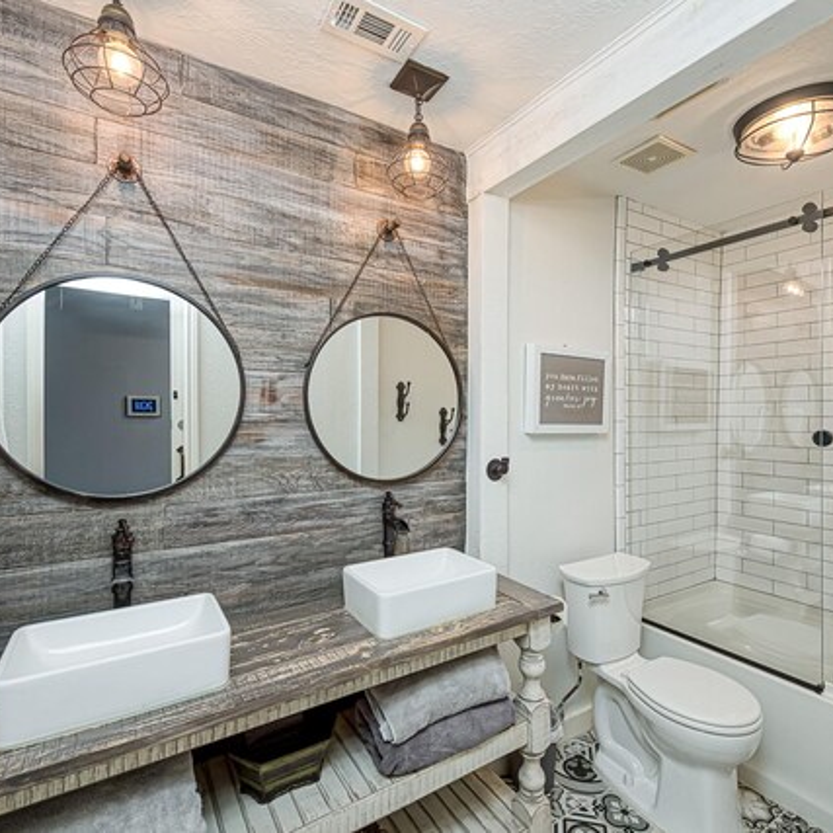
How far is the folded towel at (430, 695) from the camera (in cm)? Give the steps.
Edge pixels: (375, 721), (509, 672)
Physical span ≈ 37.5 cm
Apparent span = √((509 - 375)² + (721 - 672)²) = 143 px
Focal length ≈ 470 px
Distance from the camera = focal length · physical span / apparent span = 470 · 37.5 / 143 = 123.3 cm
